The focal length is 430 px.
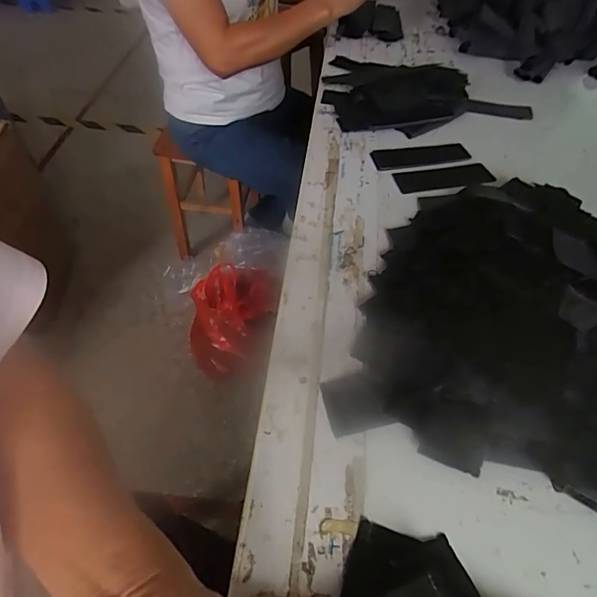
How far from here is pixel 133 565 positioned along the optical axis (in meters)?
0.195

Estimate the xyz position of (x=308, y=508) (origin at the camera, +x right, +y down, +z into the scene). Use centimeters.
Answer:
(0.9, 17.3, 35.2)

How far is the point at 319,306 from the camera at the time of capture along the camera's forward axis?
1.592ft

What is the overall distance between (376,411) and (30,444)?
0.913 feet

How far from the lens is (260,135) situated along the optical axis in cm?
99.7

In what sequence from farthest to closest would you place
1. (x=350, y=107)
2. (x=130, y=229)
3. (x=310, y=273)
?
1. (x=130, y=229)
2. (x=350, y=107)
3. (x=310, y=273)

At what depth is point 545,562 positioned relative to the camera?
336mm

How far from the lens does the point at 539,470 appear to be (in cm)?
36.9

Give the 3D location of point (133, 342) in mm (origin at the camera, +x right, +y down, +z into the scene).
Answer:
(-539, 143, 1397)

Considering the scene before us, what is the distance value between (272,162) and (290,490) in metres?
0.833

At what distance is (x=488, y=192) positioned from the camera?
535mm

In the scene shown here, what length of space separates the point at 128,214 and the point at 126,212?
2.1 centimetres

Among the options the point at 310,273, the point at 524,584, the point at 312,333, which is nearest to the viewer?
the point at 524,584

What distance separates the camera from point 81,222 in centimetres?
170.6

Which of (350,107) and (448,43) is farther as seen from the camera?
(448,43)

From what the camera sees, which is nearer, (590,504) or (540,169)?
(590,504)

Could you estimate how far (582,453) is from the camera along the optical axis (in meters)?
0.368

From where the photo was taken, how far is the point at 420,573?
0.312 metres

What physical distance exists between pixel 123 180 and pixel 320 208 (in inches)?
57.16

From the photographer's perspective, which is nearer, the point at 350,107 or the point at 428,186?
the point at 428,186

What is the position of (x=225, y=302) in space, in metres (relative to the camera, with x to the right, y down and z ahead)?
(-0.181, 0.009, 1.059)

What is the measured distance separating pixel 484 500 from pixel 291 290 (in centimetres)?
27.7

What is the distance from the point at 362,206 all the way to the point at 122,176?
1.495 m
